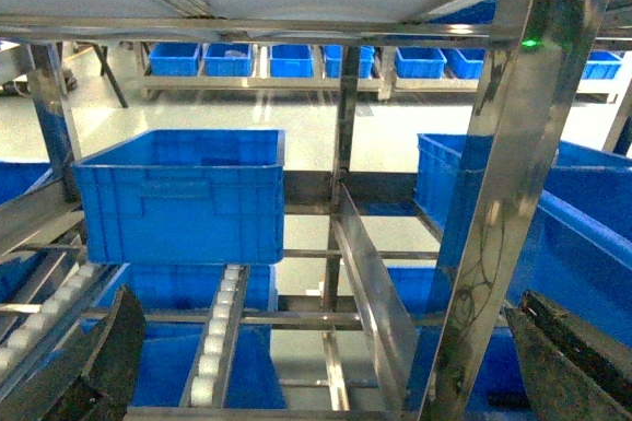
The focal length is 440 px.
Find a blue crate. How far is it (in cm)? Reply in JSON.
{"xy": [174, 197], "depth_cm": 66.5}
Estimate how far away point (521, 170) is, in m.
0.25
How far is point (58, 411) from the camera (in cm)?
7.1
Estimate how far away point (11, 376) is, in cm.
48.9
